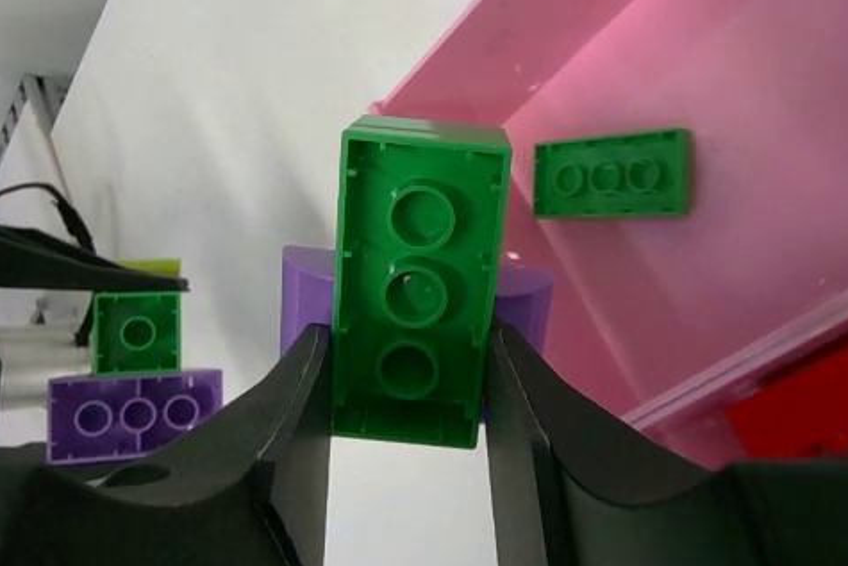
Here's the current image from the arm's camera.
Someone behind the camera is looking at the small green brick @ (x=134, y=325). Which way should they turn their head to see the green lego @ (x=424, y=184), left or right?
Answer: right
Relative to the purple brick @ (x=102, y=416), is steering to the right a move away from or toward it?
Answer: away from
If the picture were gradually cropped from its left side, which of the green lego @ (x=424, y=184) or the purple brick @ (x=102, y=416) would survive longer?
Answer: the green lego
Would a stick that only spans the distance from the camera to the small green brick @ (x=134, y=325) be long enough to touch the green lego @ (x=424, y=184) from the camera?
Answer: yes
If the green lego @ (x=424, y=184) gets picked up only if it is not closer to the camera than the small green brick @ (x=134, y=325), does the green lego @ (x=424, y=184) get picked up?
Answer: no
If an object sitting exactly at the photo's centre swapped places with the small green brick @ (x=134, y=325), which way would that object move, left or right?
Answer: left
